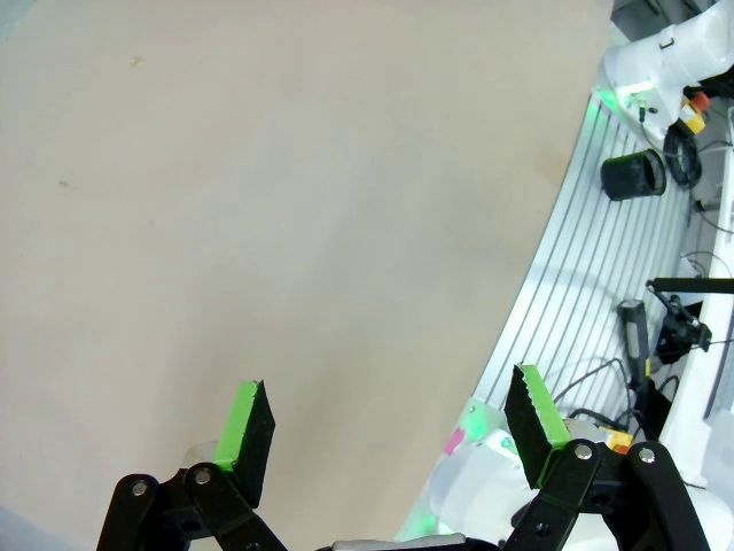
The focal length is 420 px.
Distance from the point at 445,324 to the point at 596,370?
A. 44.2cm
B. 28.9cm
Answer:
A
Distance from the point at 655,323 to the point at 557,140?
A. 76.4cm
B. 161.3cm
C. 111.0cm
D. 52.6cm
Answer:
D
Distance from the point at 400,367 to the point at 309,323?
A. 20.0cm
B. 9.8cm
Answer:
B
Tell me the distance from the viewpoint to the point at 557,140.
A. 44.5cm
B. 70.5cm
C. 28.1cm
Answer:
A
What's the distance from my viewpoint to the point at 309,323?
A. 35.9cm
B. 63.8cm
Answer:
A
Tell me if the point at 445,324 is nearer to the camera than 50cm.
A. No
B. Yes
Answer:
B
